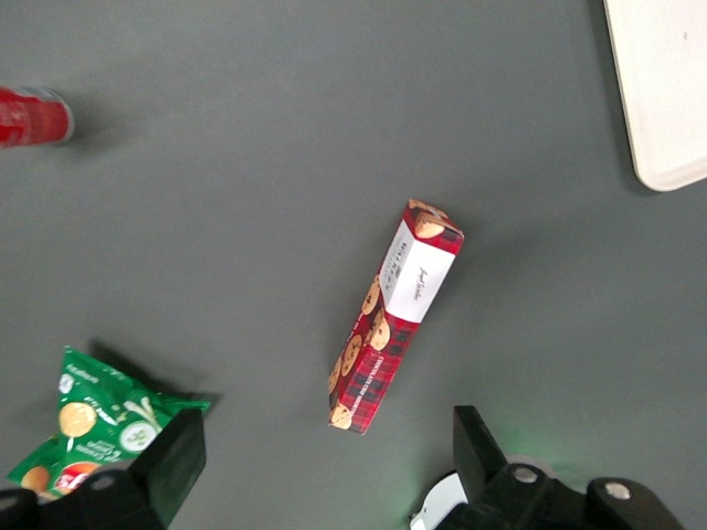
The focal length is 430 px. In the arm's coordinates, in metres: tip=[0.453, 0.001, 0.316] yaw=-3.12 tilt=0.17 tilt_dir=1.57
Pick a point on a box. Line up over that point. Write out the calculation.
Box: pixel (396, 315)
Going straight down, the gripper lands at: (344, 223)
Error right in the image ≈ 0.049 m
Error up in the image ≈ -0.064 m
Image right, in the arm's axes = (cos(yaw), sin(yaw)) = (cos(-3.12), sin(-3.12)) = (-1.000, -0.022)
Image up, in the arm's axes = (-sin(yaw), cos(yaw)) = (0.022, -1.000)
Move = error right * image right + error up * image up = 0.049 * (-1.000, -0.022) + (-0.064) * (0.022, -1.000) = (-0.050, 0.063) m
Goal = tip + move = (0.453, 0.001) + (-0.050, 0.063) = (0.403, 0.064) m
Length of the move = sqrt((-0.050)^2 + 0.063^2) = 0.080 m
Already lined up (within 0.02 m)? 0.080 >= 0.02, so no
